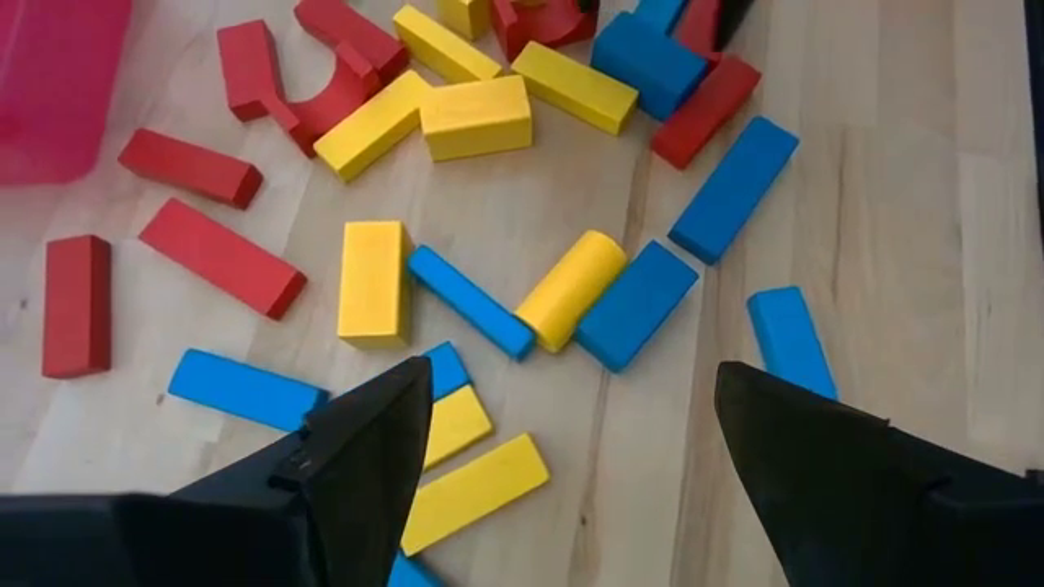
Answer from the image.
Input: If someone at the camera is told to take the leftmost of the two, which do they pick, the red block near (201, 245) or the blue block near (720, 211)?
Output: The red block.
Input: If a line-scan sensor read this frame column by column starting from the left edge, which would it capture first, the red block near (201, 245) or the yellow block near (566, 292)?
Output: The red block.
